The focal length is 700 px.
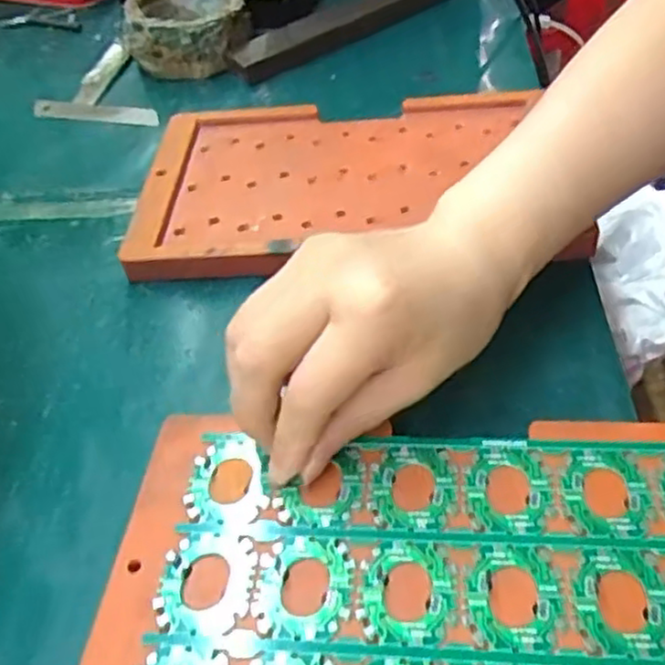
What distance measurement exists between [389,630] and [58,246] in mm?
280

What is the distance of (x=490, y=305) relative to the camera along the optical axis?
270 mm

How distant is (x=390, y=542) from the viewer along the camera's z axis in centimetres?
24.0

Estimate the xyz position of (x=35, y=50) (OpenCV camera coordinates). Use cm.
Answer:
(-22.6, -21.5, 55.7)

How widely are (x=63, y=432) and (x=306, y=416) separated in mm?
127

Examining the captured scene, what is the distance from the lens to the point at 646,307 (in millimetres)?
664

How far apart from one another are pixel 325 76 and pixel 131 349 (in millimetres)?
265

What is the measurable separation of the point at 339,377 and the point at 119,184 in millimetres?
257

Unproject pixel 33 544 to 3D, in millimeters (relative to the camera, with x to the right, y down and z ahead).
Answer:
(-114, 81, 274)

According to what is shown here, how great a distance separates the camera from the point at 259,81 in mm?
490

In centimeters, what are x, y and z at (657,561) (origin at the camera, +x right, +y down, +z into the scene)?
(10.7, 7.6, 22.2)

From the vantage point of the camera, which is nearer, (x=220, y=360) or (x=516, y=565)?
(x=516, y=565)

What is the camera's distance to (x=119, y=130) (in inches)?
18.51

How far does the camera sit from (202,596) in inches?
9.29

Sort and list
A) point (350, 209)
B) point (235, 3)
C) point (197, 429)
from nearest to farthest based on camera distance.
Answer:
1. point (197, 429)
2. point (350, 209)
3. point (235, 3)

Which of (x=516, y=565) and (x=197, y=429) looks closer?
(x=516, y=565)

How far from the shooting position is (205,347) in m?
0.333

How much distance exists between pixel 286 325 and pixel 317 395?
0.026 metres

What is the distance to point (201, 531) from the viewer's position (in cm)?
25.2

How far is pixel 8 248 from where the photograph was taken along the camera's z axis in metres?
0.397

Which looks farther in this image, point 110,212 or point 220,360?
point 110,212

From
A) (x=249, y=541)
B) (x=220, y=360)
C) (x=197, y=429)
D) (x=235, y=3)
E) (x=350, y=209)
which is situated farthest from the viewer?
(x=235, y=3)

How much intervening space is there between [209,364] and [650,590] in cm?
20.4
